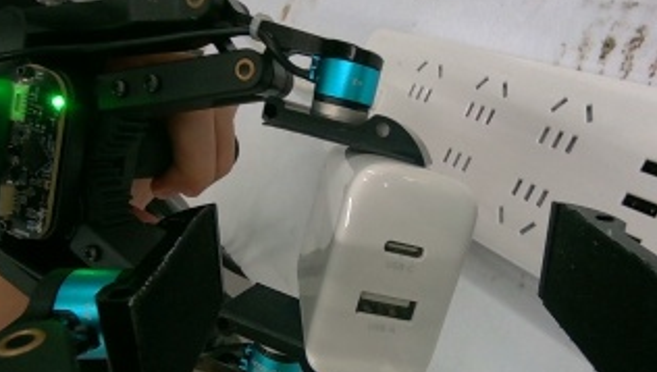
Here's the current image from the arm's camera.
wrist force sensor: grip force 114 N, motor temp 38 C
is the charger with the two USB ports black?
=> No, the charger is white.
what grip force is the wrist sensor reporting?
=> The grip force reads 114 N.
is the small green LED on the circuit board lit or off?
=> lit
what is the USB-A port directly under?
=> the USB-C port
How far is the spot at (146, 71) located from the power strip located at (560, 131) (inches)? No need to be exact. Reply in plain English.
=> About 7in, straight-line.
Between the power strip located at (560, 131) and the spot at (146, 71), which is at greater depth? Reply in plain English.
=> The more distant is the power strip located at (560, 131).
